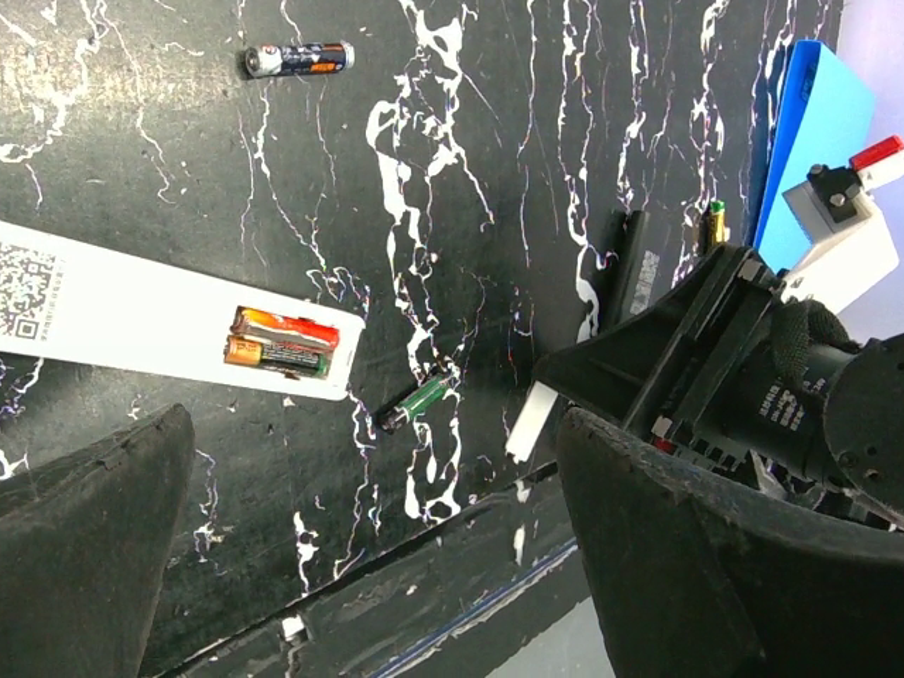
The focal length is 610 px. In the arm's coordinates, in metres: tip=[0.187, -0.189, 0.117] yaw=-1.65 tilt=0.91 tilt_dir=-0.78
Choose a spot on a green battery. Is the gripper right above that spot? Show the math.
Green battery: pixel (432, 389)
Spot straight below the gripper: (221, 352)
Offset right in the picture ≈ 0.113 m
Offset up in the picture ≈ -0.038 m
Picture right, in the arm's axes = (cos(yaw), sin(yaw)) = (cos(-1.65), sin(-1.65)) = (-0.079, -0.997)
Picture up, in the arm's axes = (-sin(yaw), cos(yaw)) = (0.997, -0.079)
Move = offset right · picture right + offset up · picture up = 0.113 · (-0.079, -0.997) + (-0.038) · (0.997, -0.079) = (-0.047, -0.110) m
New position = tip + move = (0.187, -0.189) + (-0.047, -0.110) = (0.140, -0.299) m
Length of the move = √((-0.047)² + (-0.110)²) = 0.120 m
Lined up (within 0.02 m)? 0.120 ≥ 0.02, so no
